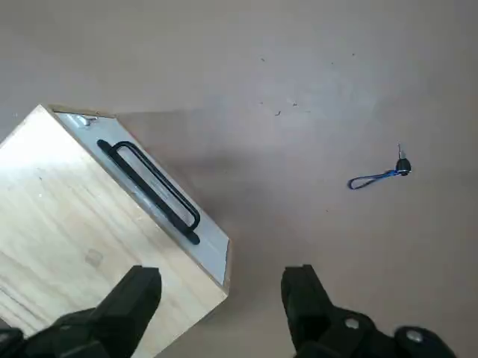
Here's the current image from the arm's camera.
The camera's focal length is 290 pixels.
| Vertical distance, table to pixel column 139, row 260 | 20.7 cm |
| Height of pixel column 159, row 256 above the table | 20.6 cm |
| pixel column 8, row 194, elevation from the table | 20.7 cm |
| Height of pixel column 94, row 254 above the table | 20.8 cm |
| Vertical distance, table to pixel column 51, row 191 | 20.7 cm |
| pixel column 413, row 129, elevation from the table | 0.0 cm |
